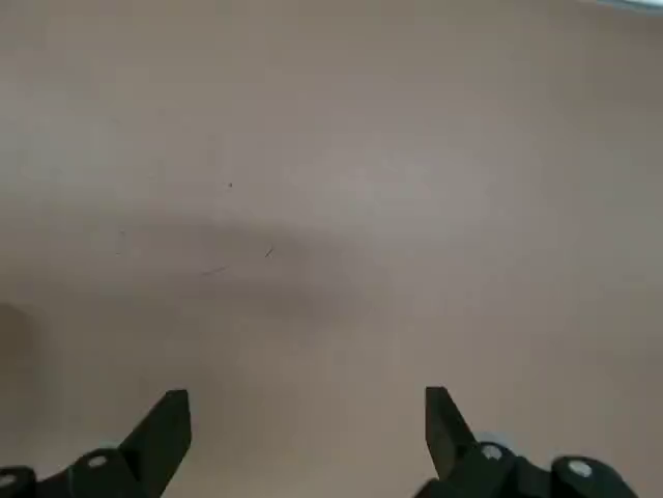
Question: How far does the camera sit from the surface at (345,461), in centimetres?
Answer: About 54.3 centimetres from the camera.

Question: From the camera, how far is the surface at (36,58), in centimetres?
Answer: Approximately 49.0 centimetres.

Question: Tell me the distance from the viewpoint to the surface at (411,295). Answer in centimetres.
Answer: Depth: 52.1 centimetres.

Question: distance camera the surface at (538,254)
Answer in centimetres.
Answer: It's about 51.5 centimetres away.

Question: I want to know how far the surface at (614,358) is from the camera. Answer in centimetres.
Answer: The surface at (614,358) sits about 52.9 centimetres away.

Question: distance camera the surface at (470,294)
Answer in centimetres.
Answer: Maybe 52.0 centimetres.

